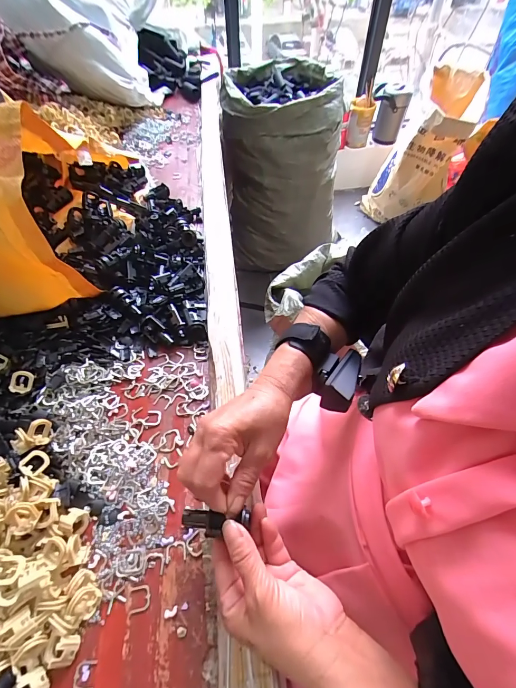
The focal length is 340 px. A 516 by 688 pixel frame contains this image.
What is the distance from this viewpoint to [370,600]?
283mm

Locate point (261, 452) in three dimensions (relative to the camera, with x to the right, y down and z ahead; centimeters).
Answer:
(0.3, 8.6, 26.9)

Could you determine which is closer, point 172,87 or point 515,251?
point 515,251

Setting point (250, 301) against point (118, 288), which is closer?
point (118, 288)

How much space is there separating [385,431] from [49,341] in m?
0.419

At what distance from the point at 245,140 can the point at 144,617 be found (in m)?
1.114

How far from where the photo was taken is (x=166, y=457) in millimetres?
376

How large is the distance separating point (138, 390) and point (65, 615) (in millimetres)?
224

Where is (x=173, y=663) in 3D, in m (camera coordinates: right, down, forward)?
(-0.069, 0.262, 0.277)

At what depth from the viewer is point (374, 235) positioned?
32.7cm

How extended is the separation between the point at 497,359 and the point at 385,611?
0.227 meters

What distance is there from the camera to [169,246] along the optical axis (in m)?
0.572

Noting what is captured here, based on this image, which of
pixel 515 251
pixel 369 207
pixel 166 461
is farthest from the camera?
pixel 369 207

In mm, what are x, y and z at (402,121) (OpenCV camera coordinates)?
(660, -1019, 1546)

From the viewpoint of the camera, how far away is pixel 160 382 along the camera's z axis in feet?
1.416

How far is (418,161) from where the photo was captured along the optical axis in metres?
1.283

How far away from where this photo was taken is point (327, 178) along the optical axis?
111.8cm

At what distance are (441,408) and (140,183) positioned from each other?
2.305 feet

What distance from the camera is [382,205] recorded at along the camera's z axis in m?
1.540

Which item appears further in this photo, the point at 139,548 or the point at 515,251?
the point at 139,548

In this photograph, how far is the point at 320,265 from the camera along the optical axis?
2.562 feet

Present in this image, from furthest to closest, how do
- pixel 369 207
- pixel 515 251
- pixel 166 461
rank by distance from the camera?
pixel 369 207, pixel 166 461, pixel 515 251

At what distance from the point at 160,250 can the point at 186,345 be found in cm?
20.2
